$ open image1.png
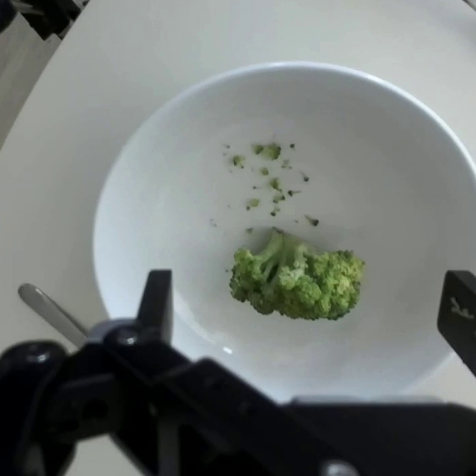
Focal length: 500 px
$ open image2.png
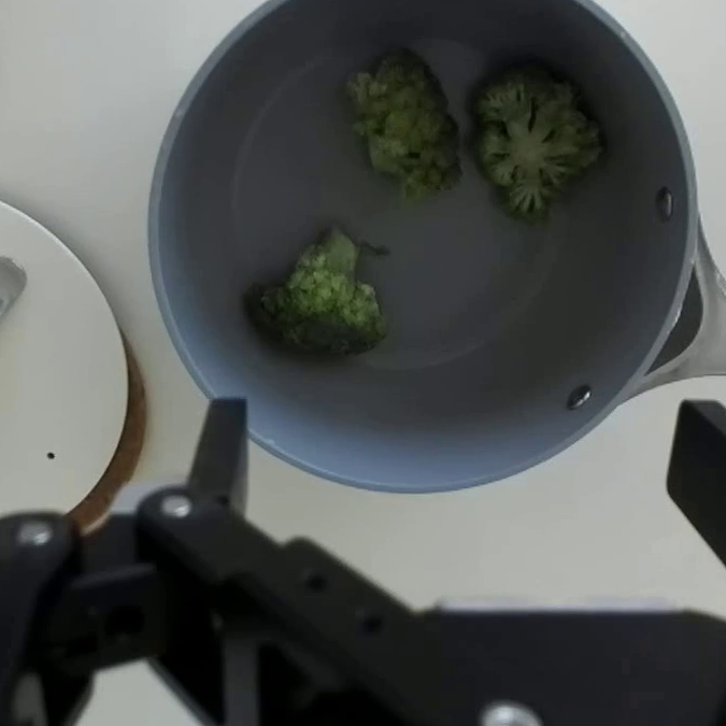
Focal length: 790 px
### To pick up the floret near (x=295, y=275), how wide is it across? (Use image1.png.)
Roughly 1.6 inches.

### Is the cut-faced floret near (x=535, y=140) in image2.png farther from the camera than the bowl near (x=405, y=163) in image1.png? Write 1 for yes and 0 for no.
1

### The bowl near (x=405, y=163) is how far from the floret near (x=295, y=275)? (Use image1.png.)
Roughly 3.0 inches.

